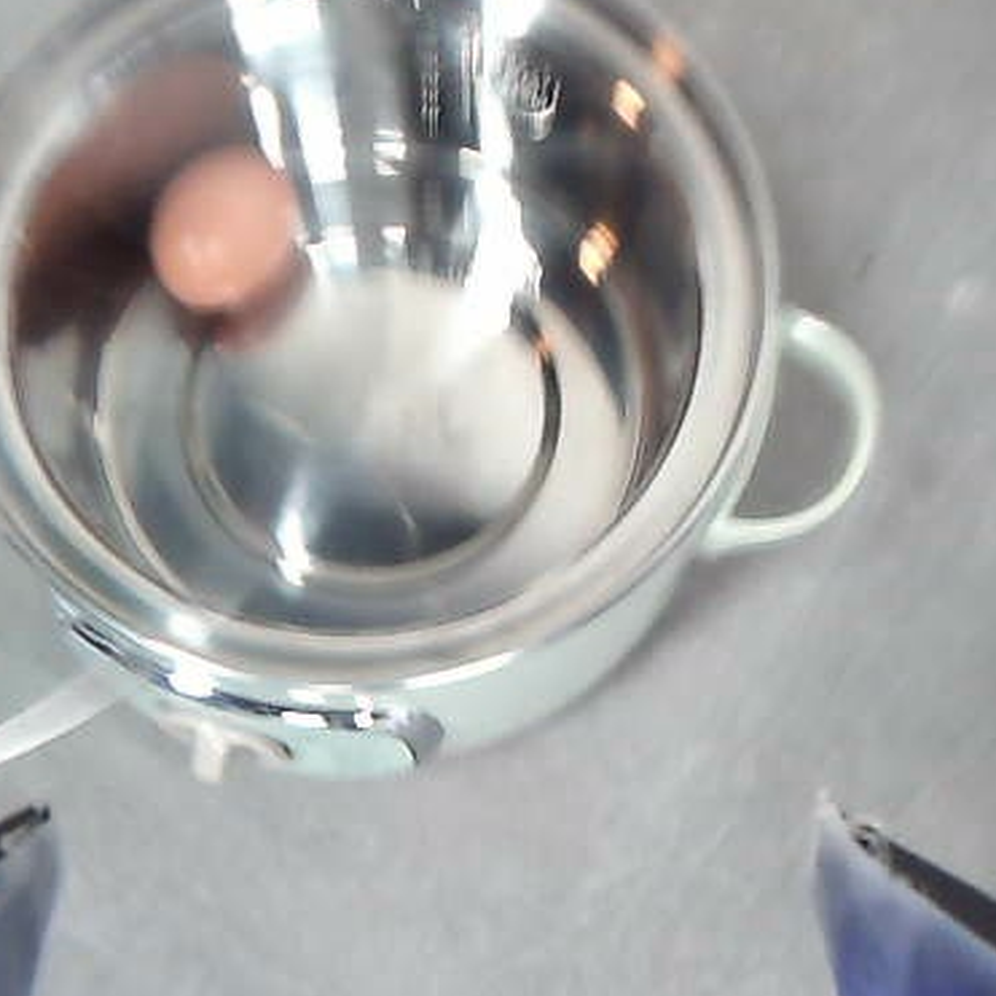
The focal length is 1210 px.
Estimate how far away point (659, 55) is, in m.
0.358
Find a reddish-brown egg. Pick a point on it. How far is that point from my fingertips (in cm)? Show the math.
Where the fingertips would meet: pixel (458, 839), depth ≈ 13.4 cm
Reddish-brown egg: pixel (226, 226), depth ≈ 39.7 cm
Forward = object depth - fingertip depth = 39.7 - 13.4 = 26.3 cm
Right of the fingertips ≈ -7.6 cm
Down from the fingertips ≈ -15.0 cm
Straight-line distance = sqrt(forward^2 + right^2 + down^2) = sqrt(26.3^2 + (-7.6)^2 + (-15.0)^2) = 31.2 cm
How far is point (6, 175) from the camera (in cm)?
35.7
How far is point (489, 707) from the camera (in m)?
0.354
